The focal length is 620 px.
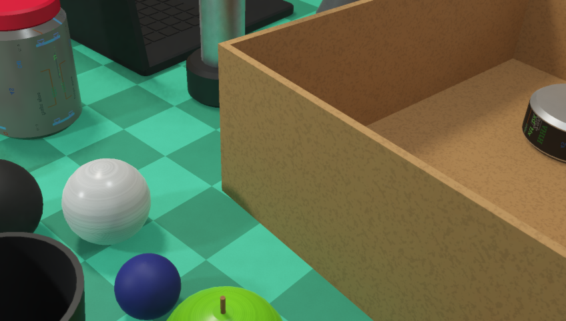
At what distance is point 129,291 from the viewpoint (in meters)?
0.347

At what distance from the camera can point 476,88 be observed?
1.999 feet

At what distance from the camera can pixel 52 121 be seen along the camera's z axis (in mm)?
510

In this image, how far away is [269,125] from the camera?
1.272 ft

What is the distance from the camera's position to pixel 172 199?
0.460 metres

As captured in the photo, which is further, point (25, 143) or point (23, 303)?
point (25, 143)

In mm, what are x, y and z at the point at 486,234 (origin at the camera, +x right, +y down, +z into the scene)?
(91, 33, 281)

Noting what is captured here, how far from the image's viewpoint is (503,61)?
65.6 cm

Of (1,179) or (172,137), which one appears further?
(172,137)

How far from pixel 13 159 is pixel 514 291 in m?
0.387

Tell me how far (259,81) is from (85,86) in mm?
274

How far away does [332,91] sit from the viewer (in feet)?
1.617

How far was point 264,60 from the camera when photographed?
16.85 inches

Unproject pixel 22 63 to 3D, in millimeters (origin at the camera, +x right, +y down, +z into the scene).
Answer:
(-197, -73, 472)

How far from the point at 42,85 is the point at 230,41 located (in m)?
0.177

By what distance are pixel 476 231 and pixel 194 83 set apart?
0.339 m

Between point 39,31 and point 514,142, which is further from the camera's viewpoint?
point 514,142
